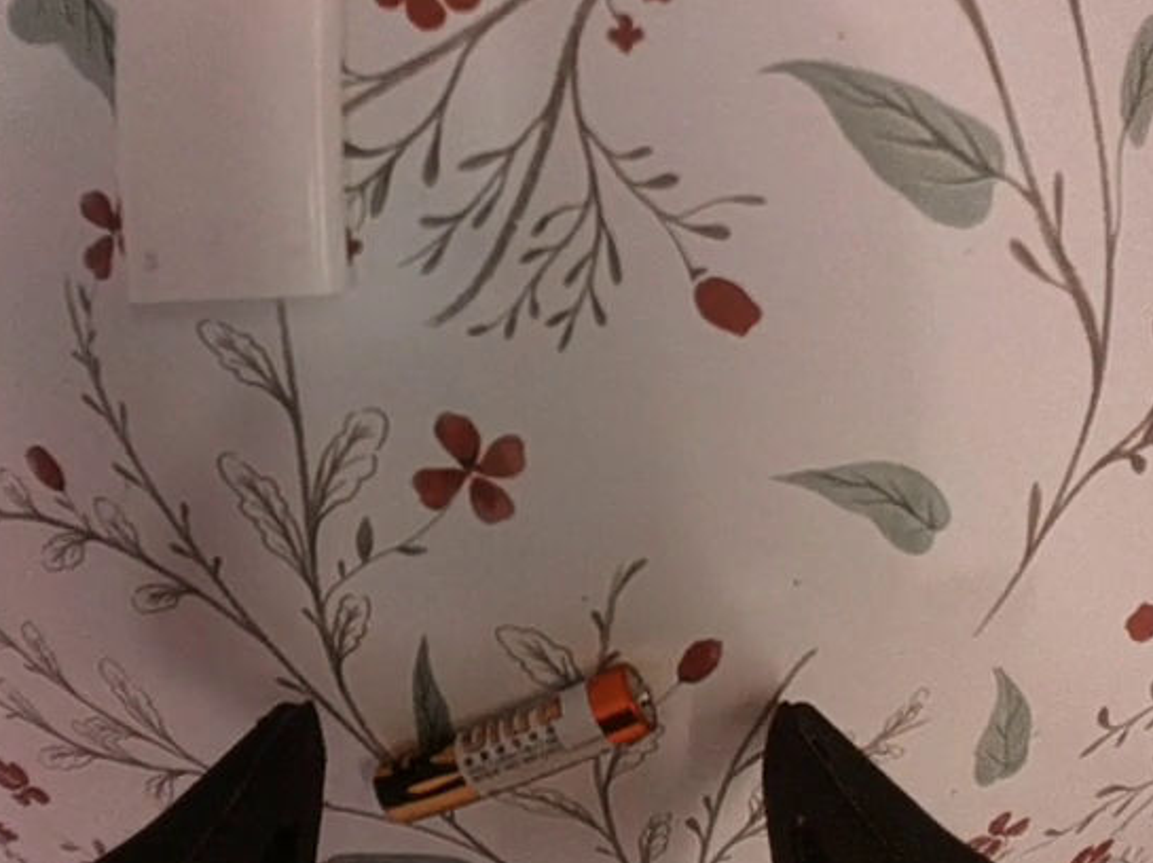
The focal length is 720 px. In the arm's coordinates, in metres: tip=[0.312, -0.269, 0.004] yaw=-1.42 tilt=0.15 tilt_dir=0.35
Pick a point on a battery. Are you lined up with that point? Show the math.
Battery: pixel (536, 737)
Spot straight below the gripper: (544, 750)
Offset right in the picture ≈ -0.002 m
Offset up in the picture ≈ 0.002 m
Picture right, in the arm's axes = (cos(yaw), sin(yaw)) = (cos(-1.42), sin(-1.42)) = (0.150, -0.989)
Picture up, in the arm's axes = (-sin(yaw), cos(yaw)) = (0.989, 0.150)
Move = offset right · picture right + offset up · picture up = -0.002 · (0.150, -0.989) + 0.002 · (0.989, 0.150) = (0.002, 0.002) m
New position = tip + move = (0.312, -0.269) + (0.002, 0.002) = (0.314, -0.267) m
Length of the move = √(0.002² + 0.002²) = 0.003 m
Lined up (within 0.02 m)? 0.003 < 0.02, so yes
